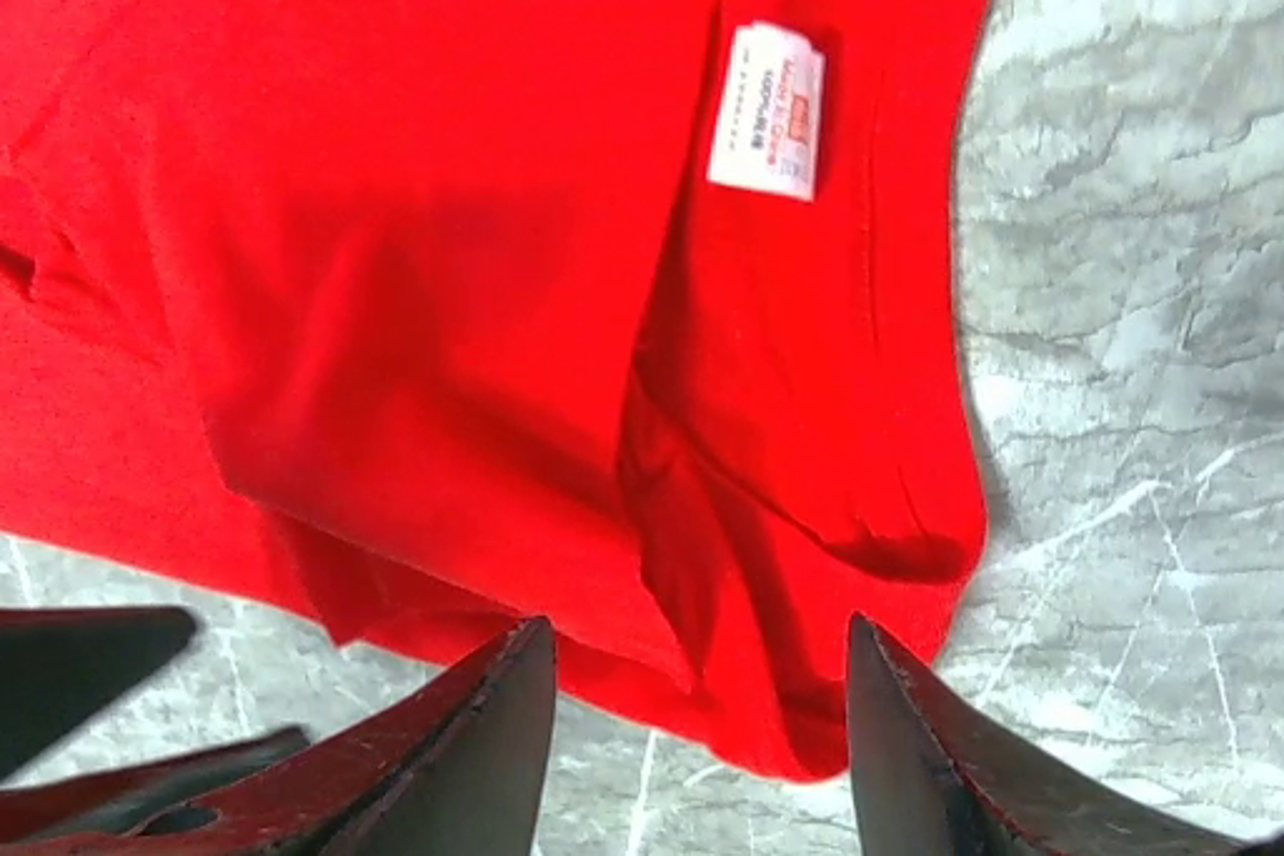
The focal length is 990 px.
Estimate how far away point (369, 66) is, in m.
0.204
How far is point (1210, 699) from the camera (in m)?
0.205
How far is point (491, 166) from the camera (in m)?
0.203
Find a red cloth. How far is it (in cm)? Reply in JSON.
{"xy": [341, 299], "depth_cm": 22.1}
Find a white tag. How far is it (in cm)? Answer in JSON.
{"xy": [764, 148], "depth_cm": 16.9}
